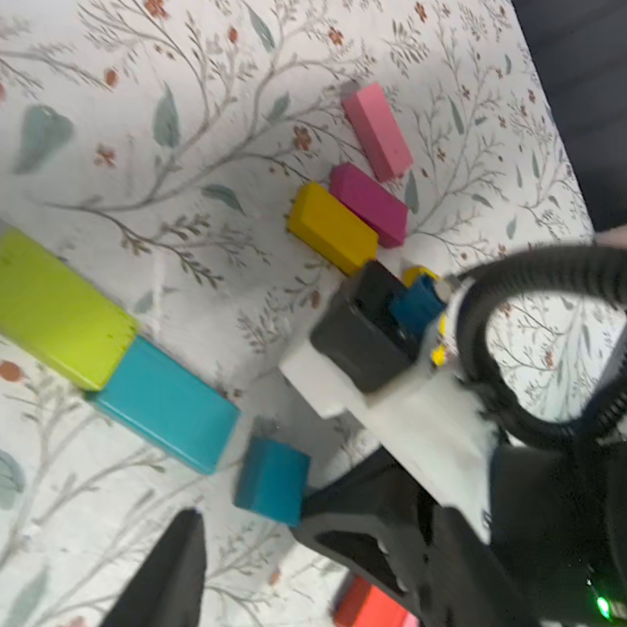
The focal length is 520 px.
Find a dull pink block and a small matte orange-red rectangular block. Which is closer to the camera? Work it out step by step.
Dull pink block: pixel (368, 111), depth ≈ 34.8 cm
Small matte orange-red rectangular block: pixel (368, 614), depth ≈ 26.1 cm
Comparison: 26.1 < 34.8
Closer: small matte orange-red rectangular block
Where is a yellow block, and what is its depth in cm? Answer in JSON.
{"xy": [19, 293], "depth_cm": 18.5}
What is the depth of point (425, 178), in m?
0.40
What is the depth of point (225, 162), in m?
0.28
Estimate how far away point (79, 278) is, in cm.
20.0
